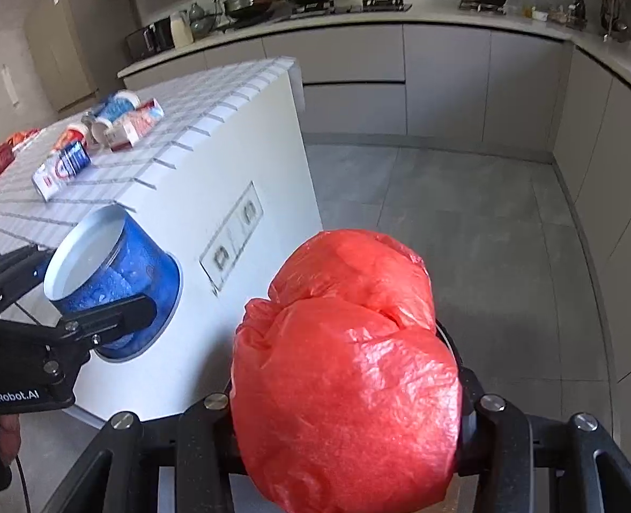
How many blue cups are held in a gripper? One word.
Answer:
One
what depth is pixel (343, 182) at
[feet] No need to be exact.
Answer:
6 feet
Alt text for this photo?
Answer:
Robot grippers holding items in a kitchen
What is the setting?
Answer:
It is a kitchen with pale cabinets and a grey tiled floor.
